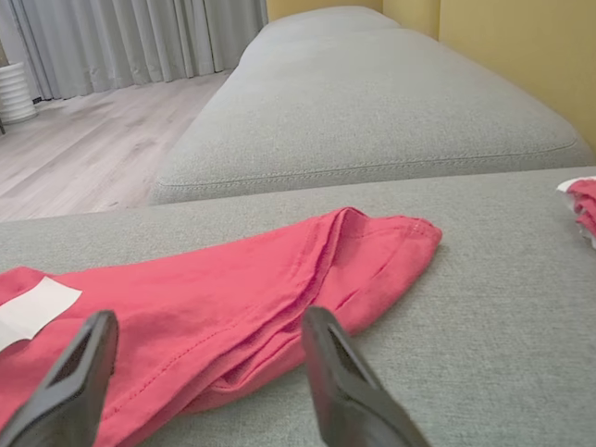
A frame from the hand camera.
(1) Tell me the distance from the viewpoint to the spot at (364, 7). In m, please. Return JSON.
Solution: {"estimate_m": 2.320}
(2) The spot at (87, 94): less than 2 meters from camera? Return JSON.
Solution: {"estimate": false}
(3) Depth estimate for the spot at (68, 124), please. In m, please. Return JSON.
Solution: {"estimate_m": 2.666}
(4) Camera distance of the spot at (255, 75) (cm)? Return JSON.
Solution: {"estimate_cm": 101.3}
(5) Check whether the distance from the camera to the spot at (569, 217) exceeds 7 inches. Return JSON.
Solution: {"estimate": true}
